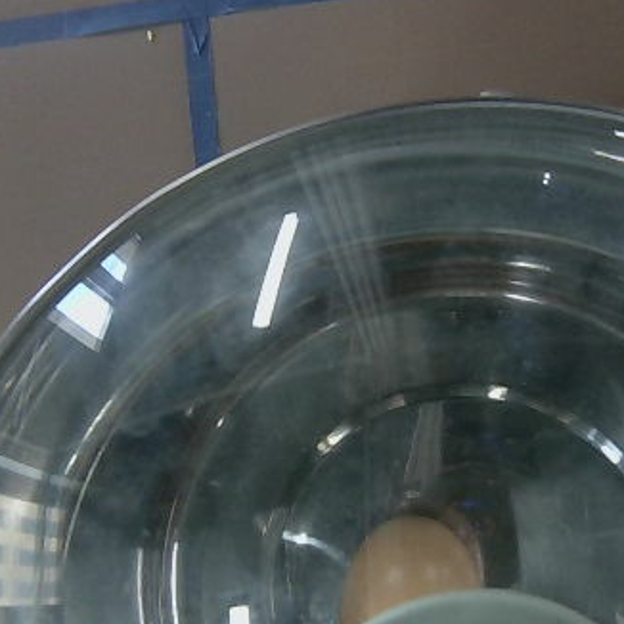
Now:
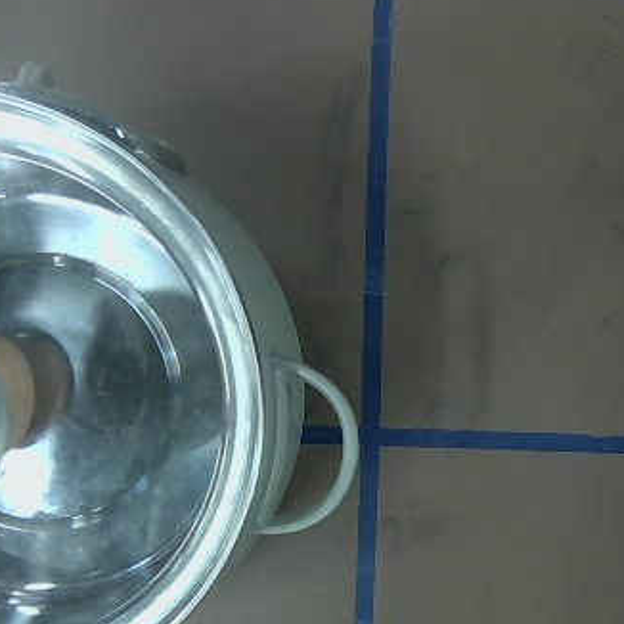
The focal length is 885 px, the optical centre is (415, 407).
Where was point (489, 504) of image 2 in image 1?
out of view
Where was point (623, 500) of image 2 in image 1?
out of view
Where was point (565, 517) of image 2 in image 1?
out of view
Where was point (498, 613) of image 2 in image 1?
out of view
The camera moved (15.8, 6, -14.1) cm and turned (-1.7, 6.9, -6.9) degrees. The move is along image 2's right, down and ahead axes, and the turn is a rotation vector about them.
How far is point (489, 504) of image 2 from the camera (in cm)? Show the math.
Same point in image 1: out of view, so can't triangulate
Depth ≈ 48.0 cm
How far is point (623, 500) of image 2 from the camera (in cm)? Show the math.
Same point in image 1: out of view, so can't triangulate
Depth ≈ 48.1 cm
